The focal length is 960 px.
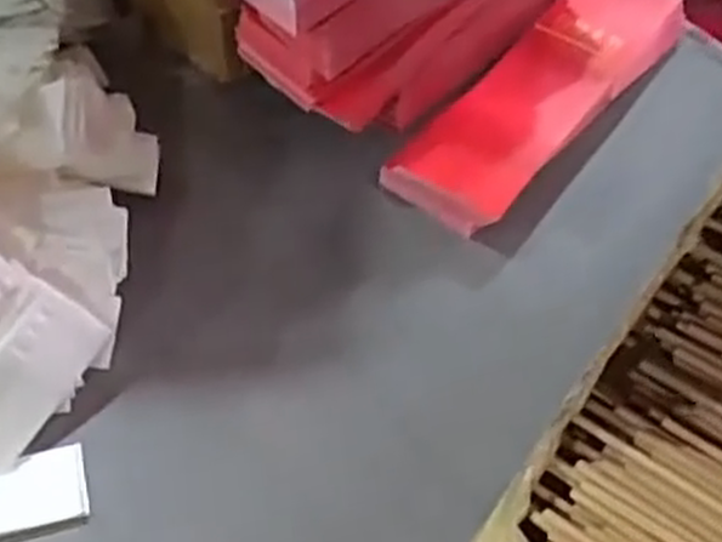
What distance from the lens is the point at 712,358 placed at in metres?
0.521

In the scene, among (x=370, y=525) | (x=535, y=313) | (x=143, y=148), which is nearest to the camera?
(x=370, y=525)

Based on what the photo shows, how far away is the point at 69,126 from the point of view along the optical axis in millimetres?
577

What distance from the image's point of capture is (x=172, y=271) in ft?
1.955

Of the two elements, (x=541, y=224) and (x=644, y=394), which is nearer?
(x=644, y=394)

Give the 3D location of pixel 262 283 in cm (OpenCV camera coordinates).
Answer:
(-5.9, 0.8, 58.5)

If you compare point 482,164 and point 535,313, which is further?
point 482,164

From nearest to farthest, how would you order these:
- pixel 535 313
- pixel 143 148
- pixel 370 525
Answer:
pixel 370 525, pixel 535 313, pixel 143 148

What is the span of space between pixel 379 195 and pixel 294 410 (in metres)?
0.173

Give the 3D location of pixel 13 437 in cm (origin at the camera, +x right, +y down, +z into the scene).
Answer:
(-18.6, 8.9, 51.8)

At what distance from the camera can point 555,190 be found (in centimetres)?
65.4

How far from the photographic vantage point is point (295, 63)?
63.0 cm

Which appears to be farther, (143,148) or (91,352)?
(143,148)

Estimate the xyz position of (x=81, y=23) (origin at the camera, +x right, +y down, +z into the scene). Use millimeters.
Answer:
(-201, -178, 712)

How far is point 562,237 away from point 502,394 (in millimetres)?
140

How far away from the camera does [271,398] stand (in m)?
0.539

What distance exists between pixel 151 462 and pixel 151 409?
3.2 cm

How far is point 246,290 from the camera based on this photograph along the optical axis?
22.92 inches

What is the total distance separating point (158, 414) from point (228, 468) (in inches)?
2.09

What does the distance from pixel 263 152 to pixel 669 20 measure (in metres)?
0.331

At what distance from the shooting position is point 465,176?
63.1cm

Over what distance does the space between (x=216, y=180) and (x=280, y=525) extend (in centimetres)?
24.0

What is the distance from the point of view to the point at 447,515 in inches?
19.41
